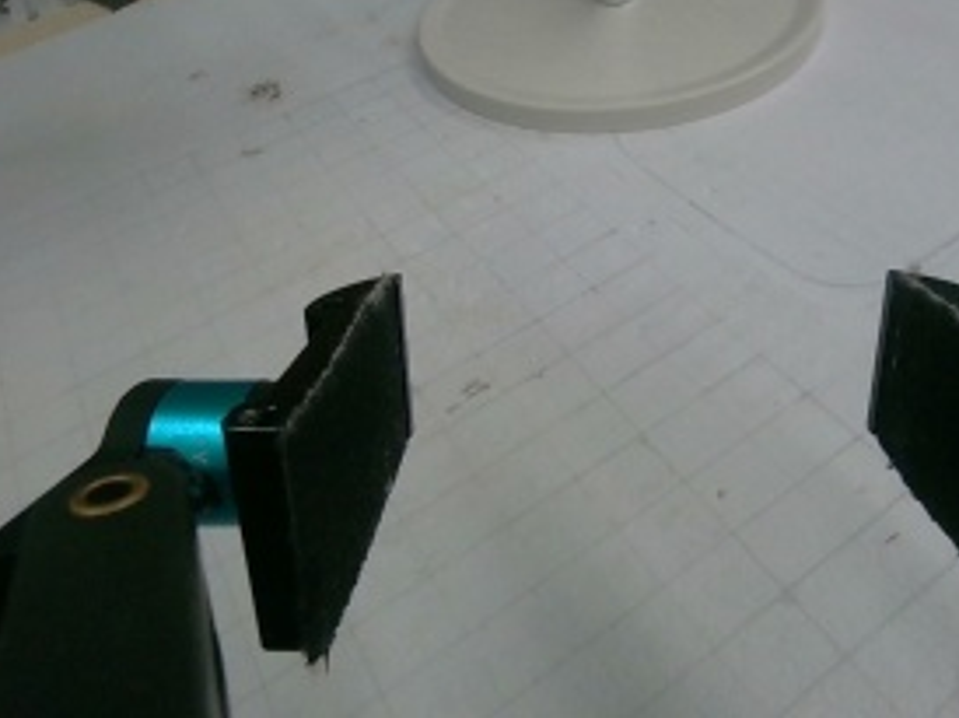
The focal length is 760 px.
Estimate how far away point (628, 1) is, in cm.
39.0
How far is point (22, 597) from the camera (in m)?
0.05
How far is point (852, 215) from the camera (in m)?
0.28
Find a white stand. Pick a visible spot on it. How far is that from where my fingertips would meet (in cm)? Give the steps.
Where the fingertips would meet: at (624, 341), depth ≈ 11.2 cm
White stand: at (617, 19), depth ≈ 38.0 cm
Forward = object depth - fingertip depth = 38.0 - 11.2 = 26.8 cm
Right of the fingertips ≈ 1.8 cm
Down from the fingertips ≈ -14.5 cm
Straight-line distance = √(forward² + right² + down²) = √(26.8² + 1.8² + (-14.5)²) = 30.5 cm
